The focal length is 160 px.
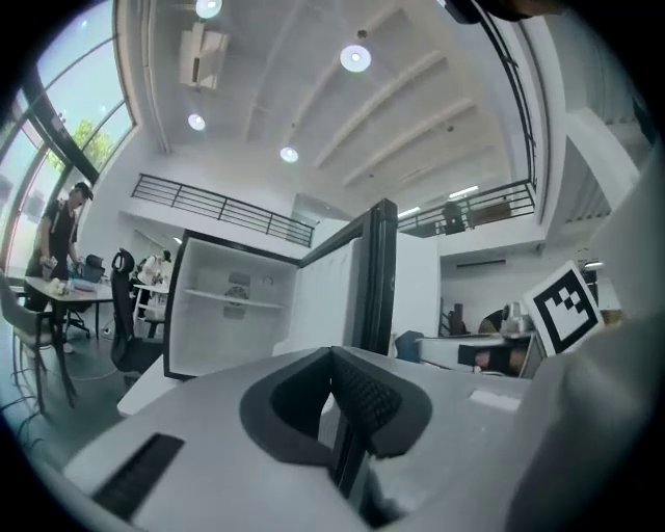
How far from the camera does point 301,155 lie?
15.812ft

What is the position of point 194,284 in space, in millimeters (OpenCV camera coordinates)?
(-541, 70, 499)

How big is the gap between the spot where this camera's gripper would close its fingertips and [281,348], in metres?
0.433

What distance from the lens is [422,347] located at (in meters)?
0.153

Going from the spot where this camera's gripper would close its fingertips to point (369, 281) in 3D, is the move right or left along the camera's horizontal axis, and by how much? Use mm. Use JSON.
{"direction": "right", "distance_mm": 35}

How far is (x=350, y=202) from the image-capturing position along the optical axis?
20.014ft

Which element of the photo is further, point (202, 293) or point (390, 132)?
point (390, 132)

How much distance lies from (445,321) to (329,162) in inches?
241.94

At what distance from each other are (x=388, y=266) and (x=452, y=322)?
12.287 feet

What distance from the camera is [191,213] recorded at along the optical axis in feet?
11.175

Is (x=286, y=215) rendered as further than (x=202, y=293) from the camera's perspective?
Yes

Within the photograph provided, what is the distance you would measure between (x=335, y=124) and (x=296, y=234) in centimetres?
362.1

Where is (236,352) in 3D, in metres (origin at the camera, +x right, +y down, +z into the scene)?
(-0.411, 0.371, 0.562)

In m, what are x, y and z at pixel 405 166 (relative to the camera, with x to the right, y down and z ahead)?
(2.582, -3.512, 4.675)

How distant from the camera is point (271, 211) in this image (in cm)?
469.3

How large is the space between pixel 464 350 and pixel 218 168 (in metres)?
5.981

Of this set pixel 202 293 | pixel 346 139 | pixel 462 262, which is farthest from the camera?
pixel 346 139

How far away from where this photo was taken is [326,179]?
5649 millimetres

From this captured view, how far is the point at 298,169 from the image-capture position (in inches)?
199.75

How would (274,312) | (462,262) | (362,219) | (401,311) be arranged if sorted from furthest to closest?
(462,262), (401,311), (274,312), (362,219)

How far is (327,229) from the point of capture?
4325 millimetres

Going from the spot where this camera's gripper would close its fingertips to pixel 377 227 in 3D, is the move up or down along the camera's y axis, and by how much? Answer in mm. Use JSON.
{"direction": "up", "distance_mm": 102}

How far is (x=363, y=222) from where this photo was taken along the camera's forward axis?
20.9 centimetres

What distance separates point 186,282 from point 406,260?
2.420 meters

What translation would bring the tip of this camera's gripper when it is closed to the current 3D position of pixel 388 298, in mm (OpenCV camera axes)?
(54, -17, 57)

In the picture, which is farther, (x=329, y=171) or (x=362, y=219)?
(x=329, y=171)

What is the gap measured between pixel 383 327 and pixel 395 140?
226.69 inches
